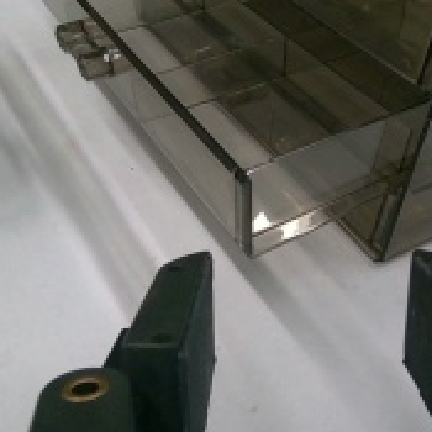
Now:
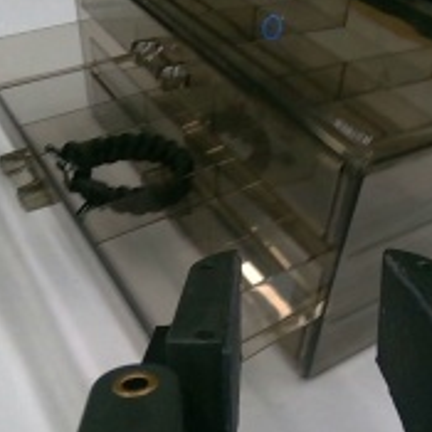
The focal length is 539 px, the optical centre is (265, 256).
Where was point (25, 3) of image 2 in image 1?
out of view
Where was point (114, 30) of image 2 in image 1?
out of view
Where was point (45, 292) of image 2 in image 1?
[102, 177]
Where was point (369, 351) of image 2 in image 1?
out of view
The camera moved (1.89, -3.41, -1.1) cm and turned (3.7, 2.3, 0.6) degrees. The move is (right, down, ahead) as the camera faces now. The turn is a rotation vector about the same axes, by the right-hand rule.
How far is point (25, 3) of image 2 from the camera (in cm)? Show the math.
Same point in image 1: out of view, so can't triangulate
Estimated depth ≈ 46.6 cm
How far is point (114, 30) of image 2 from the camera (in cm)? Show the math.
Same point in image 1: out of view, so can't triangulate
Estimated depth ≈ 26.4 cm
